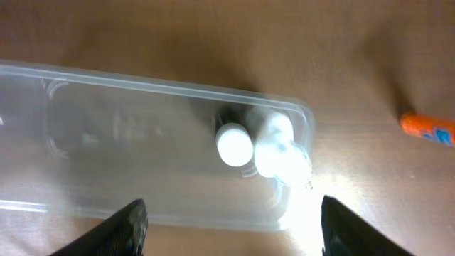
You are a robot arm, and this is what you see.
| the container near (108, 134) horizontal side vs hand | Left. |
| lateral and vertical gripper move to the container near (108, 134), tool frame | 156 mm left, 63 mm down. |
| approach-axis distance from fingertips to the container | 199 mm. |
